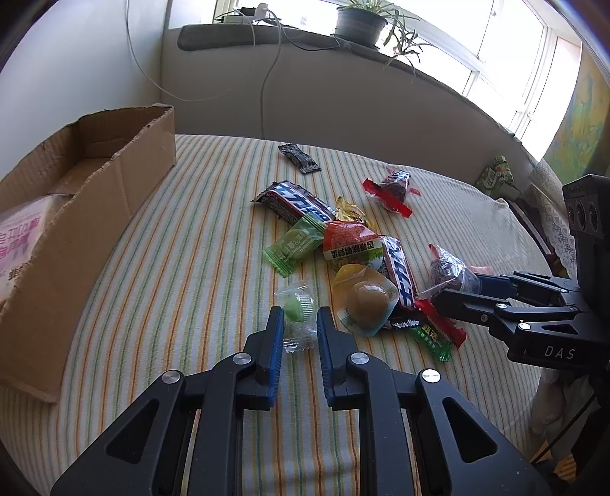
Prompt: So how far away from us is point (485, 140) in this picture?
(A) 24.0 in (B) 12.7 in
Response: A

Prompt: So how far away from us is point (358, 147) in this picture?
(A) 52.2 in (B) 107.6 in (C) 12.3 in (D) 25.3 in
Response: D

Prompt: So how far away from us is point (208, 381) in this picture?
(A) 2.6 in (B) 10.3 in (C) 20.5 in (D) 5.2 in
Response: A

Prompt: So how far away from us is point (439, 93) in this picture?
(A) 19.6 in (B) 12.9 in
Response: A

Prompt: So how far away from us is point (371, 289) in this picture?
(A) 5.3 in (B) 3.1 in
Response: A

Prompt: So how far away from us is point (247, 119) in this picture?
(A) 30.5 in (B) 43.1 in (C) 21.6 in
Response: C

